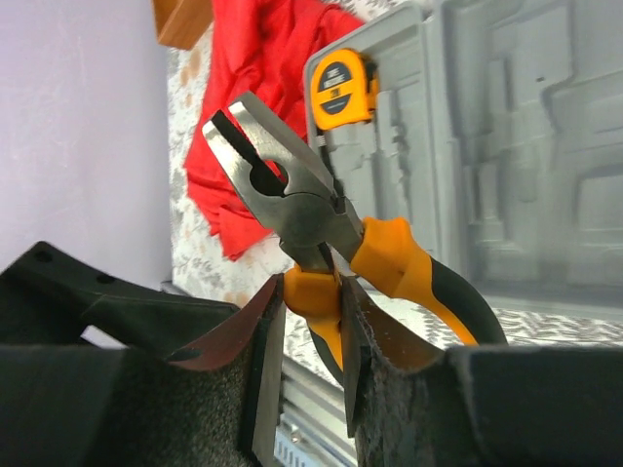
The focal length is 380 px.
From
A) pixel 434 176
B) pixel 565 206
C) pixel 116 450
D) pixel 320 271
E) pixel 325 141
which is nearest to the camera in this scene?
pixel 116 450

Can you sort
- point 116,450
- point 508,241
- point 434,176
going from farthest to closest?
point 434,176 > point 508,241 > point 116,450

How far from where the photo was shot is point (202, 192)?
1.610 ft

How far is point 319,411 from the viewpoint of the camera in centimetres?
39.5

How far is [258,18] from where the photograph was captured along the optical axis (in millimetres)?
346

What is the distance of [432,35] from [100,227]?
0.603 metres

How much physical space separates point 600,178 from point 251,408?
8.19 inches

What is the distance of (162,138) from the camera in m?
0.688

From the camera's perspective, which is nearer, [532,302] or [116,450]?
[116,450]

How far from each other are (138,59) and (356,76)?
20.27 inches

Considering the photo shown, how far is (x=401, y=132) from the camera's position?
0.903 ft

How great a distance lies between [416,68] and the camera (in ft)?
0.873

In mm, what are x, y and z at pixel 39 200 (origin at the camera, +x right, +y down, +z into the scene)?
(-419, -51, 587)

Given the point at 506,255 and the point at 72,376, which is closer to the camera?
the point at 72,376

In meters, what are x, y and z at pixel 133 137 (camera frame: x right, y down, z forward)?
(-0.307, -0.164, 0.657)

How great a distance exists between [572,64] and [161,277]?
0.702 m

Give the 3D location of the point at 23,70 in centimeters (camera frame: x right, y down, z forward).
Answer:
(-41.6, -23.6, 55.3)

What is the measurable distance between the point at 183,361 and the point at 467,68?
0.239 meters

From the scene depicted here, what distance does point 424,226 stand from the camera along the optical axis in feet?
0.903

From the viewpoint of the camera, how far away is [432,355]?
0.074 m

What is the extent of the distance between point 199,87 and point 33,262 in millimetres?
417

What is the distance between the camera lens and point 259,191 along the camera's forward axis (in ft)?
0.362

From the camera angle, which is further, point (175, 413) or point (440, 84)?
point (440, 84)
